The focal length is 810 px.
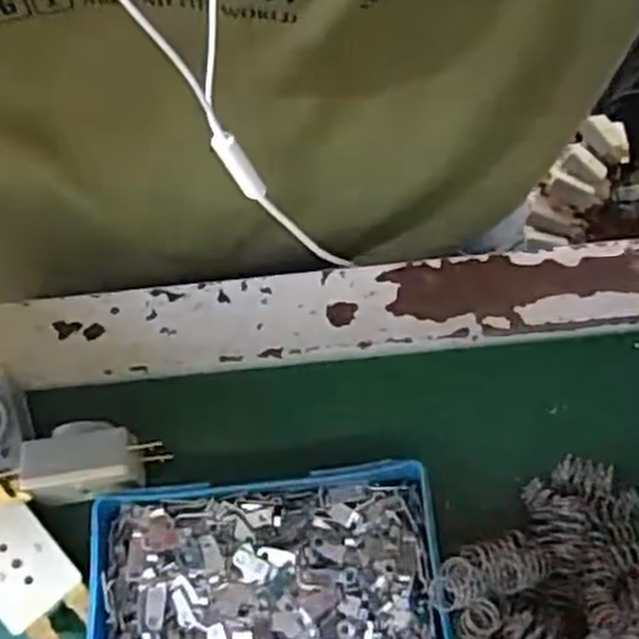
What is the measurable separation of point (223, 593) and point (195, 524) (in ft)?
0.081

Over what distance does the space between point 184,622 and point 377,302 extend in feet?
0.458

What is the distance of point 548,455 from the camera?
34.7 cm

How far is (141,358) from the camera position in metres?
0.328

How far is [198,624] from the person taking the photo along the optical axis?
0.903ft

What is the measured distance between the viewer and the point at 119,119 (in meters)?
0.323

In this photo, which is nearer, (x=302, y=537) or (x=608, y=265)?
(x=302, y=537)

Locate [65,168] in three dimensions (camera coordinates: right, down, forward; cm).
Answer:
(-10.3, -6.2, 33.5)

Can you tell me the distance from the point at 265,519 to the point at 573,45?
0.196 meters

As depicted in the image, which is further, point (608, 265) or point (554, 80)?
point (608, 265)

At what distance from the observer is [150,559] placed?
280 millimetres

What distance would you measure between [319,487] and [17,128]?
7.11 inches

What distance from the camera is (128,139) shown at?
330mm

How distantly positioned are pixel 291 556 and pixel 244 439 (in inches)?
2.79

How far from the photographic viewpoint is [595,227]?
747 mm

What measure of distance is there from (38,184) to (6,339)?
65mm

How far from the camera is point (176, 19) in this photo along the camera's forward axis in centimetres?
28.6

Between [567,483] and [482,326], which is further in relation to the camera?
[482,326]

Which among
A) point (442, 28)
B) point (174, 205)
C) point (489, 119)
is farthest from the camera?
point (174, 205)

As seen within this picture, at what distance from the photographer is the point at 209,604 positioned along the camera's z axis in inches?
10.96

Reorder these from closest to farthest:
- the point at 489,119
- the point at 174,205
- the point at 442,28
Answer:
the point at 442,28 → the point at 489,119 → the point at 174,205

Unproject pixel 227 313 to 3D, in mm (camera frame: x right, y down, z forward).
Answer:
(-37, -3, 335)

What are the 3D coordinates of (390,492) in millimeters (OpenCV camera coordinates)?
(25, 61, 289)
